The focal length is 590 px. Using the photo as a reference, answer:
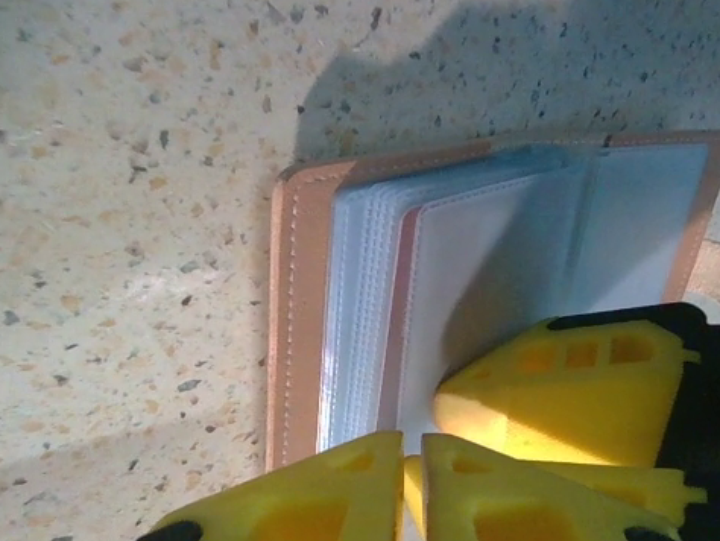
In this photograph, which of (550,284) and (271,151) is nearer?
(271,151)

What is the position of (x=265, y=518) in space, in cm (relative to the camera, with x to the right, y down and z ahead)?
(-1.1, 2.9, 7.1)

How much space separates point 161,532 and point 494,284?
3.99 inches

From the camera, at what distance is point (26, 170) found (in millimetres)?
90

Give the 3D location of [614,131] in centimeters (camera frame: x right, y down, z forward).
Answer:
(7.9, -4.3, 17.6)

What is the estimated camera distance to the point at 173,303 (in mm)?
115

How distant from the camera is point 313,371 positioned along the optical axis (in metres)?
0.135

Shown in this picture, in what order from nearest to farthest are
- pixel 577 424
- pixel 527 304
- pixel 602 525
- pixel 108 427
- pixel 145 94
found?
1. pixel 602 525
2. pixel 145 94
3. pixel 108 427
4. pixel 577 424
5. pixel 527 304

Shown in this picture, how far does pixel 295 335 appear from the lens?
0.423ft

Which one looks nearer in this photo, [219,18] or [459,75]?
[219,18]

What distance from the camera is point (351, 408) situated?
143 mm

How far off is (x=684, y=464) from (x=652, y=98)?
0.370 ft

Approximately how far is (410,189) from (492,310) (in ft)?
0.158

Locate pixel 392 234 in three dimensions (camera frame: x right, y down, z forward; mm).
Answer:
(7, -7, 122)

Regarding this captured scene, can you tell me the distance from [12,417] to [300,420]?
5.9 cm

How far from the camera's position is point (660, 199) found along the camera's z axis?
174 mm

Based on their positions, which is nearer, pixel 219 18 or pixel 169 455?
pixel 219 18

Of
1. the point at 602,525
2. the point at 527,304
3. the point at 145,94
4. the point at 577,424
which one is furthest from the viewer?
the point at 527,304

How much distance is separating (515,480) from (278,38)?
0.081 m

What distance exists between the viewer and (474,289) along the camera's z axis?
0.144 m

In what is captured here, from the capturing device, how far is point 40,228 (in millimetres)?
95

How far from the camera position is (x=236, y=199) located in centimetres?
11.2
